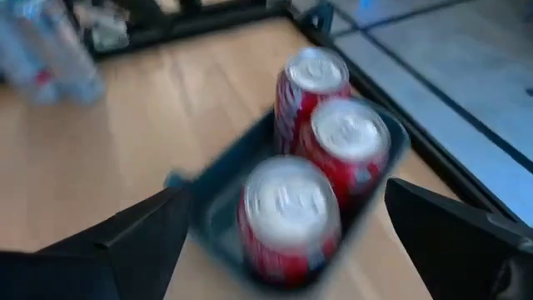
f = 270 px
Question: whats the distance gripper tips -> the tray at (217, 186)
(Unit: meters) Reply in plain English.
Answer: Around 0.188 m, I'd say.

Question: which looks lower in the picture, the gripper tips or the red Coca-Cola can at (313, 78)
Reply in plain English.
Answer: The gripper tips are lower in the picture.

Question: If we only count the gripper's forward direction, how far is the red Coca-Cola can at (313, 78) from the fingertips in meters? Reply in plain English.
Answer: It's 0.136 m.

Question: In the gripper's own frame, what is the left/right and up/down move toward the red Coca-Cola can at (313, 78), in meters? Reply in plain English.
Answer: You'd move 0.030 m right and 0.031 m up.

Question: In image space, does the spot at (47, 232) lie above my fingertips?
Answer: No.

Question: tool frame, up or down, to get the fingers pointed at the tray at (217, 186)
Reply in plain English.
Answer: It's down in the gripper's frame.

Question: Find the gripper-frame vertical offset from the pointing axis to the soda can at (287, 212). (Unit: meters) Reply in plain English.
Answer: Looks like 0.033 m down.

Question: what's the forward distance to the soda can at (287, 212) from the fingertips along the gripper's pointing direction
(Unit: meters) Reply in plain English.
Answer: 0.038 m ahead.

